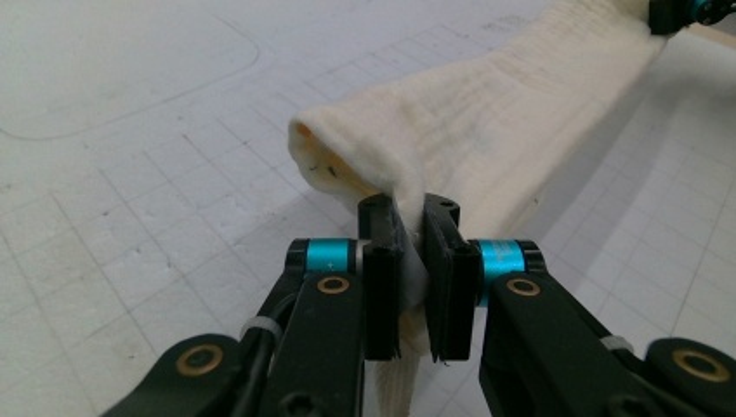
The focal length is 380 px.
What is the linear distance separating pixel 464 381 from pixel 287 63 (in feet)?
0.687

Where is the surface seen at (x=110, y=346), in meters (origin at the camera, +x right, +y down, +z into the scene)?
(-0.085, 0.045, 0.123)

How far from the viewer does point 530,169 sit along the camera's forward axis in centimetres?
16.5

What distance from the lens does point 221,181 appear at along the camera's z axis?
17.3cm

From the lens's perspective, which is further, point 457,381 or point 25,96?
point 25,96

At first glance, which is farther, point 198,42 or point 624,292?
point 198,42

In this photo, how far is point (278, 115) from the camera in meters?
0.207

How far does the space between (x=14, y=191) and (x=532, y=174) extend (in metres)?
0.220

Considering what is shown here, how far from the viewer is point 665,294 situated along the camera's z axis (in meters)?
0.156

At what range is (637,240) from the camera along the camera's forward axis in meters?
0.174

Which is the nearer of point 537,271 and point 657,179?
point 537,271

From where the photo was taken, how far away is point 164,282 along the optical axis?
139 millimetres

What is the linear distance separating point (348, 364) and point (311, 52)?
0.791 ft

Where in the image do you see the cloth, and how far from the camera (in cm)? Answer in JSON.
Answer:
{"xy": [485, 131], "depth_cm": 17.7}

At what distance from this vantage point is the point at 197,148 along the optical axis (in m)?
0.185

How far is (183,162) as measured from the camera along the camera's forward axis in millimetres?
178

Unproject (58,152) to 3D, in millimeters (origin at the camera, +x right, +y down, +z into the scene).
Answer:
(-145, -27, 175)

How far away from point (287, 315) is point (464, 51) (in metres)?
0.260
